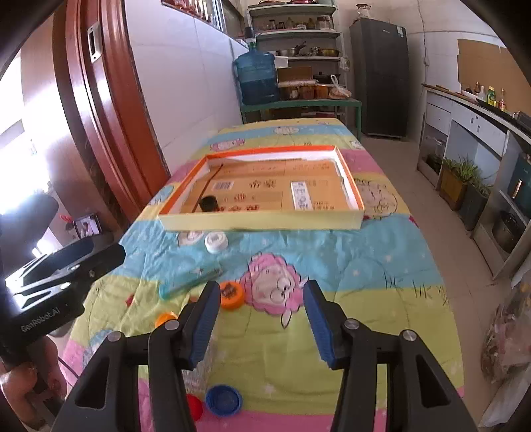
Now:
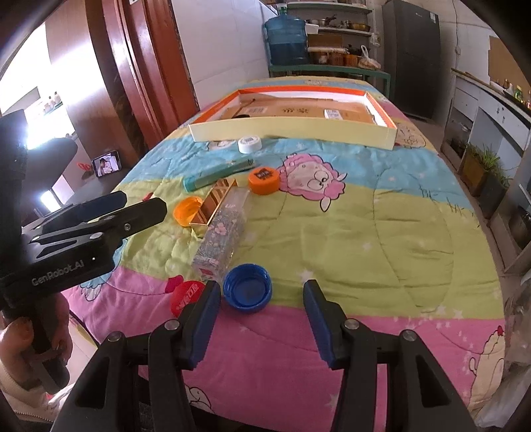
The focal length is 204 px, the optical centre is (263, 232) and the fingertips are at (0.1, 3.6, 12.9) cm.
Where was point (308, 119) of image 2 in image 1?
[271, 213]
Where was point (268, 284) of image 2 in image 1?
[239, 399]
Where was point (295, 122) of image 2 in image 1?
[259, 217]
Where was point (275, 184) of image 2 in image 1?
[240, 300]
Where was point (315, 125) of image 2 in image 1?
[279, 217]
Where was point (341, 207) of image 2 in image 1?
[300, 321]
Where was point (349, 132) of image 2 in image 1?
[314, 220]
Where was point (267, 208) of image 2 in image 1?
[235, 324]
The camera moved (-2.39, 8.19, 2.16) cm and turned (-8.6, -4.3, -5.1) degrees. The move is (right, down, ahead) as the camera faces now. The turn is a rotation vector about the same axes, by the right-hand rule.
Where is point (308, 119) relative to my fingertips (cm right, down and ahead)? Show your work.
In image 1: (271, 213)
Lens distortion: too large to triangulate
Estimated depth ≈ 22.5 cm
Right of the camera ≈ 5.6 cm
Down from the camera ≈ -14.2 cm
From the fingertips = (right, down, depth) - fingertips = (5.6, -14.2, 22.5) - (0.1, 3.6, 12.9) = (5.5, -17.8, 9.6) cm
Would closing now pinch that exact spot? no
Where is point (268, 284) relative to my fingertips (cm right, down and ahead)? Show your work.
In image 1: (239, 399)
Lens distortion: too large to triangulate
Estimated depth ≈ 12.0 cm
Right of the camera = (x - centre x) · depth / focal length = (268 - 263) · 12.0 / 204 = 0.3 cm
Down from the camera = (y - centre y) · depth / focal length = (284 - 232) · 12.0 / 204 = 3.1 cm
From the fingertips = (right, down, depth) - fingertips = (0.3, 3.1, 12.0) - (0.1, 3.6, 12.9) = (0.2, -0.5, -0.9) cm
Would closing now pinch that exact spot? yes
